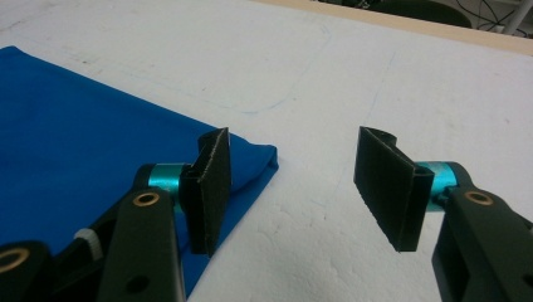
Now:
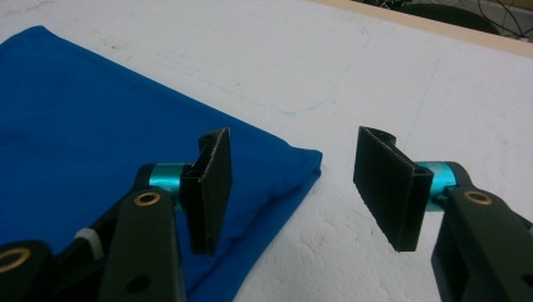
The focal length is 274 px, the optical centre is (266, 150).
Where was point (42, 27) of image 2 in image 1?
[14, 47]
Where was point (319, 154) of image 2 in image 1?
[274, 148]
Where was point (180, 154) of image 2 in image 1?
[146, 158]
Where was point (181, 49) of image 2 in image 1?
[150, 60]
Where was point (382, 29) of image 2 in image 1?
[343, 27]
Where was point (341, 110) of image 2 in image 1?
[300, 106]
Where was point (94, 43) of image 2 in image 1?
[66, 59]
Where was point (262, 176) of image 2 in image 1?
hidden
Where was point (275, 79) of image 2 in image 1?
[239, 82]
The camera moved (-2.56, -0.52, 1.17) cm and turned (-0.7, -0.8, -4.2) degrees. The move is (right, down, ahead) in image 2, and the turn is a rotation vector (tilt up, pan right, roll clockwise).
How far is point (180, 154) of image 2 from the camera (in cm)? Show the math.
Same point in image 1: (146, 158)
Lens distortion: small
Without the rotation = (146, 158) rotated by (0.7, 0.8, 4.2) degrees = (150, 146)
Disparity in x = 150 - 180 = -30 px
Pixels from centre = 150 - 266 = -116 px
Depth = (focal length · move right - pixels from centre · move ahead) / disparity = (274 · (-2.56) - (-116) · 1.17) / (-30) = (-701.44 - (-135.72)) / (-30) = -565.72 / (-30) = 18.9 cm
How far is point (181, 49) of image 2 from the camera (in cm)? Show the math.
Same point in image 1: (150, 60)
Lens distortion: small
Without the rotation = (150, 60) rotated by (0.7, 0.8, 4.2) degrees = (161, 49)
Disparity in x = 161 - 181 = -20 px
Pixels from centre = 161 - 266 = -105 px
Depth = (focal length · move right - pixels from centre · move ahead) / disparity = (274 · (-2.56) - (-105) · 1.17) / (-20) = (-701.44 - (-122.85)) / (-20) = -578.59 / (-20) = 28.9 cm
